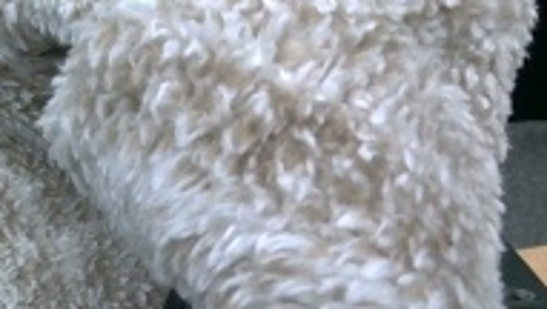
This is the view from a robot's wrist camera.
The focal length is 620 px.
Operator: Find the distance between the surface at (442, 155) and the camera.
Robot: 0.073 meters
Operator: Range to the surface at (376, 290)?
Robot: 0.067 meters
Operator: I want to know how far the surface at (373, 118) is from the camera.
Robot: 0.074 meters
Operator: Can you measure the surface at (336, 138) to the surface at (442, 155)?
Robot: 0.013 meters
